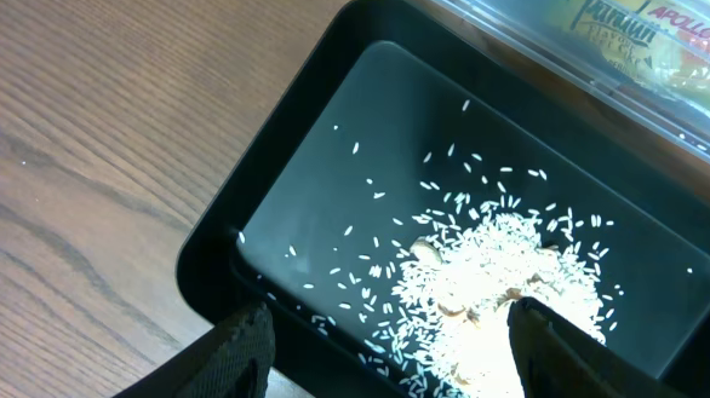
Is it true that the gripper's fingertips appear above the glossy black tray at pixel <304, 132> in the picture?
No.
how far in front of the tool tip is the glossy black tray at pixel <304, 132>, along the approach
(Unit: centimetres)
About 14.8 centimetres along the axis.
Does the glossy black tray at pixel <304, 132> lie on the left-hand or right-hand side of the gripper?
For the glossy black tray at pixel <304, 132>, it's left.
